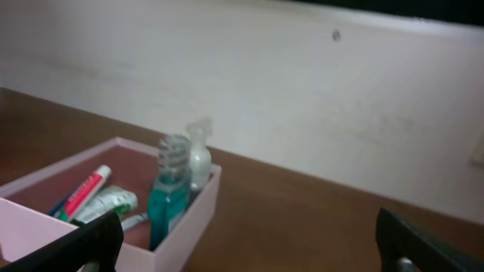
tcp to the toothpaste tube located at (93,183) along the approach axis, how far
0.214 metres ahead.

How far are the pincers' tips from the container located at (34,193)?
It measures 0.323 metres.

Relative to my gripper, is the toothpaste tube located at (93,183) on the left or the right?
Left, no doubt.

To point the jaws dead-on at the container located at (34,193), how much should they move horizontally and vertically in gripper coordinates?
Shift 0.251 metres left and 0.116 metres down.

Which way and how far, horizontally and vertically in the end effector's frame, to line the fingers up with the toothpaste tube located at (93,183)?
Go 0.210 metres left and 0.137 metres down.

